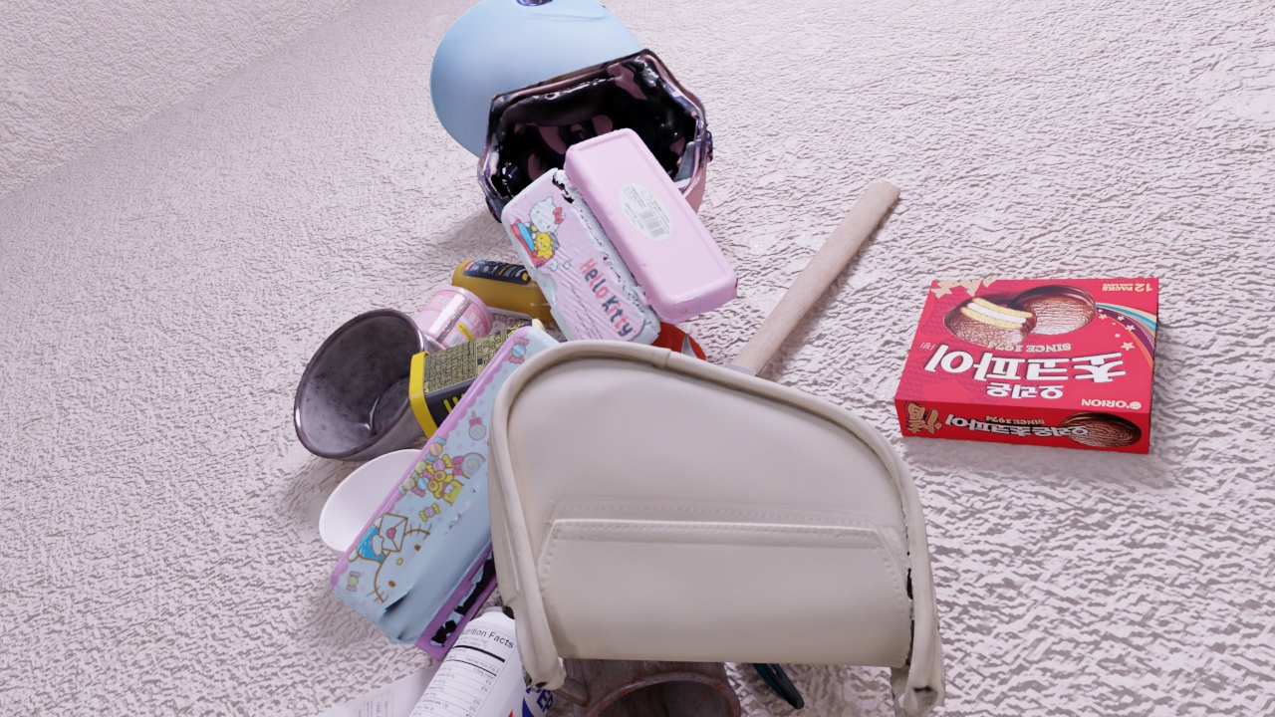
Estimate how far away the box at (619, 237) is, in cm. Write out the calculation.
Endpoints: (570, 146), (675, 326)
Physical size ~ 17.8 cm
Size in the image = sqrt((675 - 570)**2 + (326 - 146)**2) = 208 px
Focal length ~ 910 px
Depth = focal length * physical size / size in the image = 910 * 17.8 / 208 = 77.9 cm
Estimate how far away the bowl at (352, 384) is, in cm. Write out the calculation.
Endpoints: (365, 312), (365, 461)
Physical size ~ 13.5 cm
Size in the image = 461 - 312 = 149 px
Depth = focal length * physical size / size in the image = 910 * 13.5 / 149 = 82.4 cm
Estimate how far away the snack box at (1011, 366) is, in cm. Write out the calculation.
Endpoints: (903, 370), (1154, 368)
Physical size ~ 17.5 cm
Size in the image = sqrt((1154 - 903)**2 + (370 - 368)**2) = 251 px
Depth = focal length * physical size / size in the image = 910 * 17.5 / 251 = 63.4 cm
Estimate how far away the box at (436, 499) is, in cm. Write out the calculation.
Endpoints: (556, 340), (354, 611)
Physical size ~ 22.7 cm
Size in the image = sqrt((556 - 354)**2 + (611 - 340)**2) = 338 px
Depth = focal length * physical size / size in the image = 910 * 22.7 / 338 = 61.1 cm
